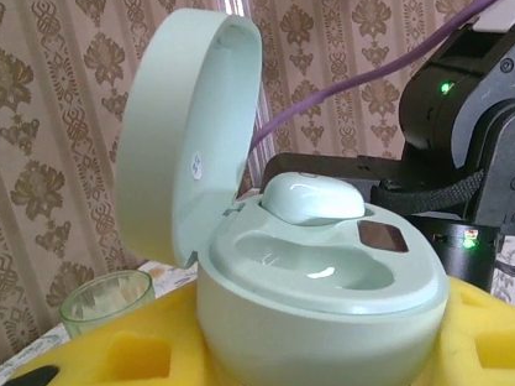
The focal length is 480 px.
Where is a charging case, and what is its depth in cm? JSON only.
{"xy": [319, 316], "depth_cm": 5.7}
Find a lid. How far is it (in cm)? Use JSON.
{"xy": [198, 63], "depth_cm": 6.7}
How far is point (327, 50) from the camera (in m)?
0.841
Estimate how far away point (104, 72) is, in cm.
66.1
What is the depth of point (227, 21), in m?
0.078
